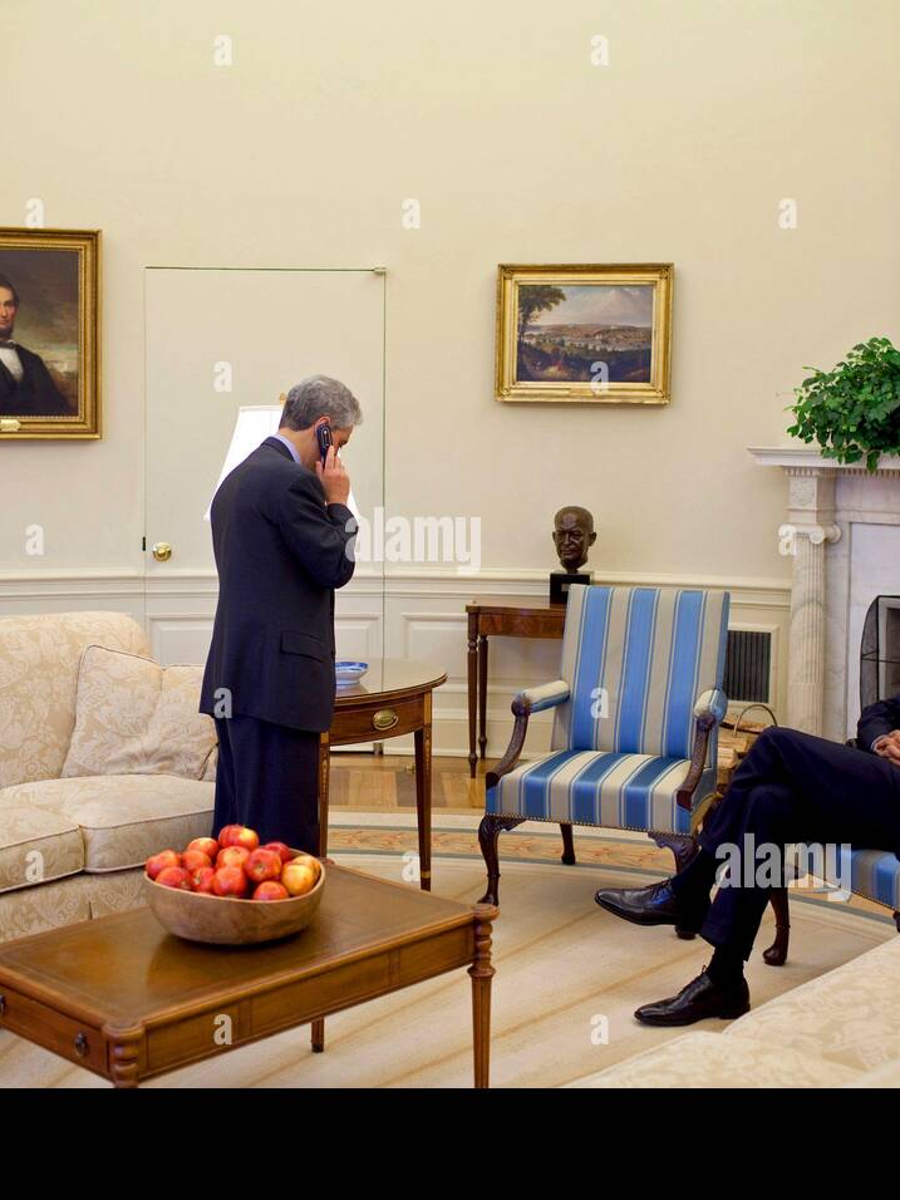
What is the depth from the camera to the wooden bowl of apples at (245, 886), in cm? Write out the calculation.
Opposite edges: (145, 883), (324, 883)
Physical span across the line of sight ≈ 36.8 cm
Span in the image = 324 - 145 = 179 px
Focal length ≈ 1480 px
Depth = focal length × physical span / span in the image = 1480 × 36.8 / 179 = 304.3 cm
